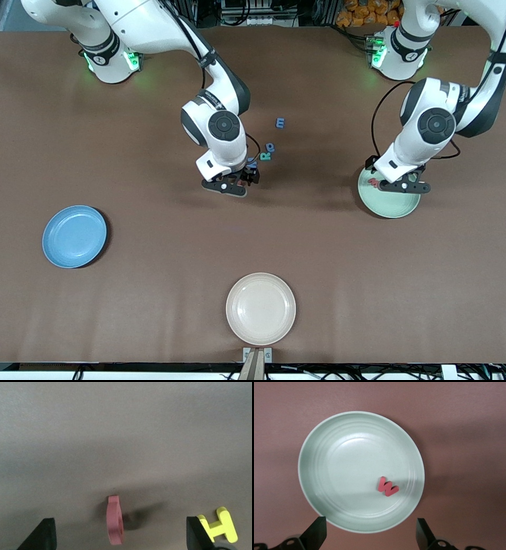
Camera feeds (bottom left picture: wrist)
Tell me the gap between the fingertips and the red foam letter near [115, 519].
0.6 centimeters

